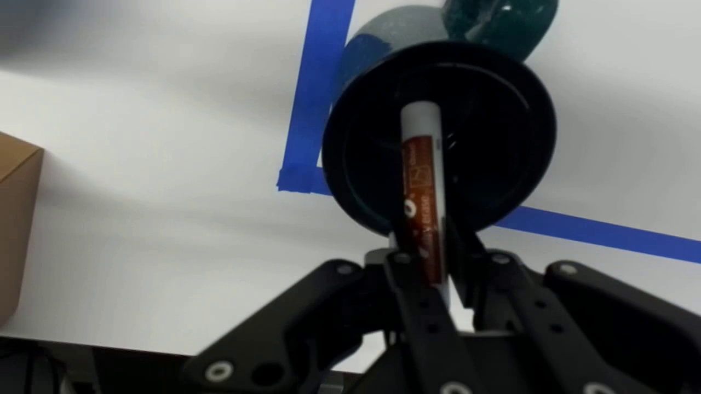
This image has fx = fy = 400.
Prompt: Could you work out the distance between the spot at 194,70 and the marker @ 420,180? (in centimetres) Just the number.
Response: 16.7

Prompt: How far into the scene is the marker @ 420,180, counting from the camera? (in centimetres) Just the number.
Response: 16.5

Prompt: What is the distance between the camera and the spot at 622,47? (in centimetres) Just the number.
Response: 24.8

Prompt: depth from camera for the spot at 194,70
(in centimetres) Just the number.
Response: 24.8

Prompt: Range to the spot at 166,236? (in centimetres) Just the number.
Response: 32.9

Prompt: camera to the spot at 134,110 distance pls
(in centimetres) Just the number.
Response: 26.3

Prompt: Looking at this photo, what's the depth of the spot at 107,256? (in centimetres) Just the number.
Response: 33.9

